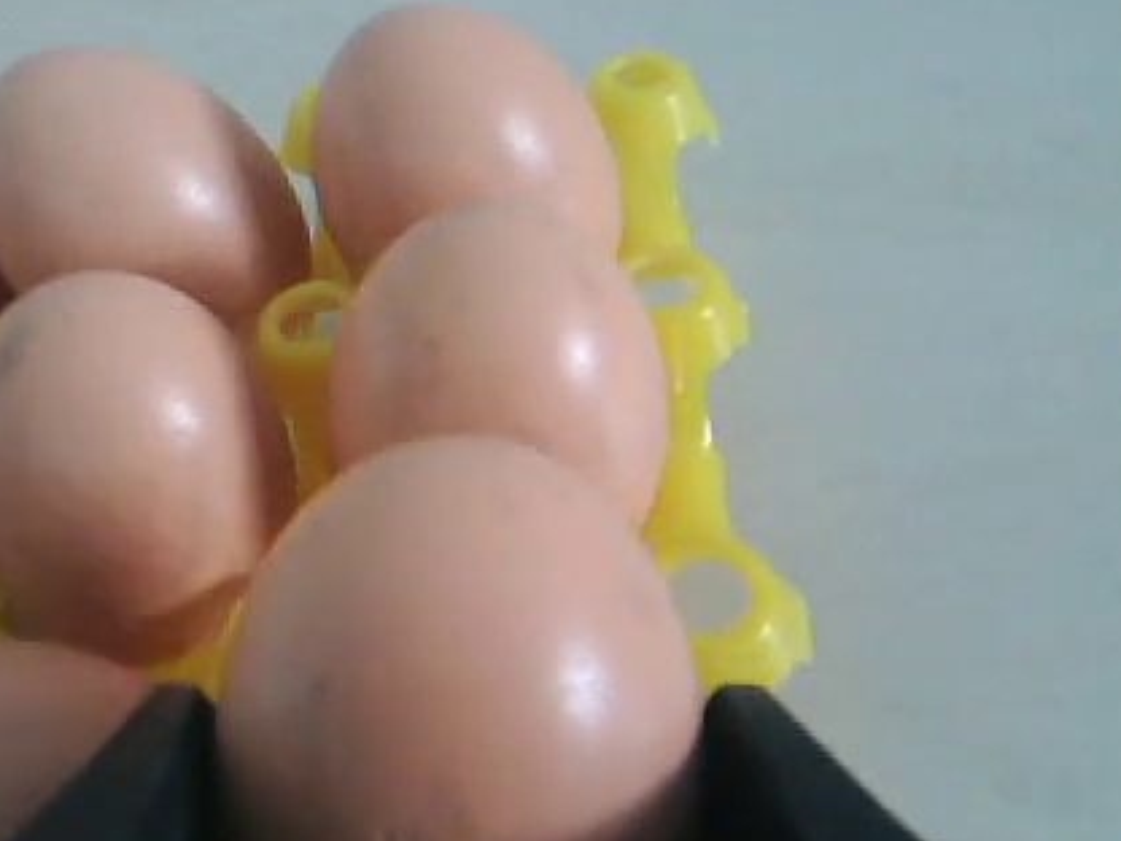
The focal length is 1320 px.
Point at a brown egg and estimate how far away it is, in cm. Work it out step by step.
Position in the image: (459, 624)
Edge pixels: (219, 750), (692, 782)
Span in the image = √((692 - 219)² + (782 - 750)²) = 474 px
Real span ≈ 3.7 cm
Depth = focal length · real span / span in the image = 1320 · 3.7 / 474 = 10.3 cm
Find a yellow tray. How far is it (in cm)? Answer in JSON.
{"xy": [693, 502], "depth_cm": 16.3}
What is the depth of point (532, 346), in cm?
14.2
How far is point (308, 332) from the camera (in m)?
0.172
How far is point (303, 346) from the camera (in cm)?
16.7
